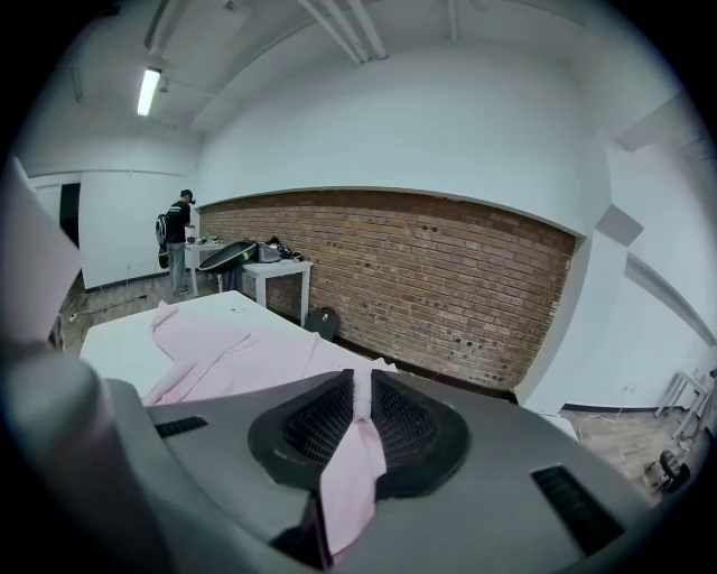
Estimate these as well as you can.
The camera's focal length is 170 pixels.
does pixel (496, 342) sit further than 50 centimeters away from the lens yes
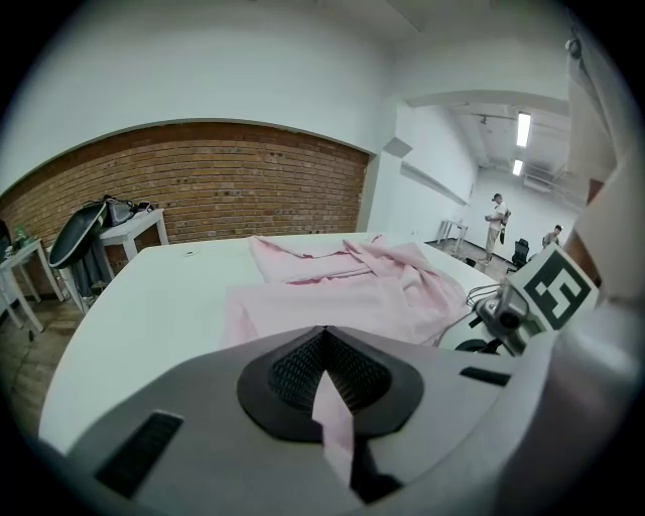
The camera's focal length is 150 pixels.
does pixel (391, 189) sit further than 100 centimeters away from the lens yes
